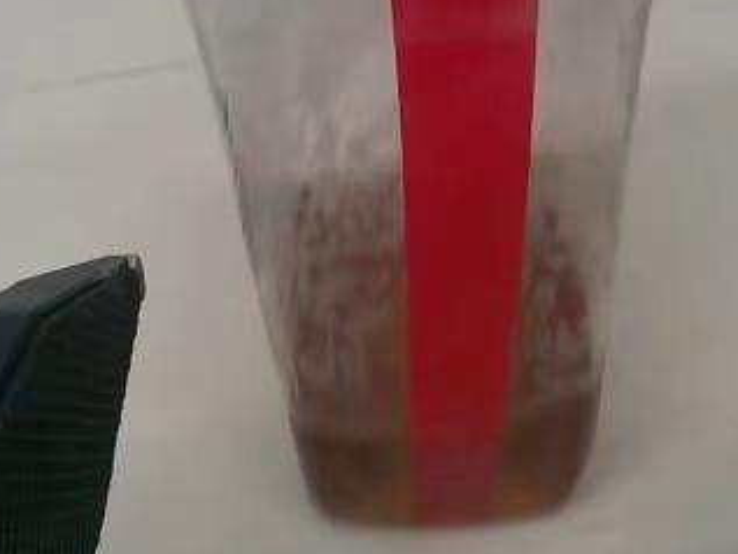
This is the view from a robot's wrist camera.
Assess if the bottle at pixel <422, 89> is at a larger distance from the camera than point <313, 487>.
Nope.
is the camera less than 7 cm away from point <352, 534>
Nope.
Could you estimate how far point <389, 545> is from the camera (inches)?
5.3 in.
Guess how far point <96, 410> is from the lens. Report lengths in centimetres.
8.7 cm.
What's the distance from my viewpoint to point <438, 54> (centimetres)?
8.1 cm.
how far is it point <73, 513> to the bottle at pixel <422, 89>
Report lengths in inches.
1.9 in.
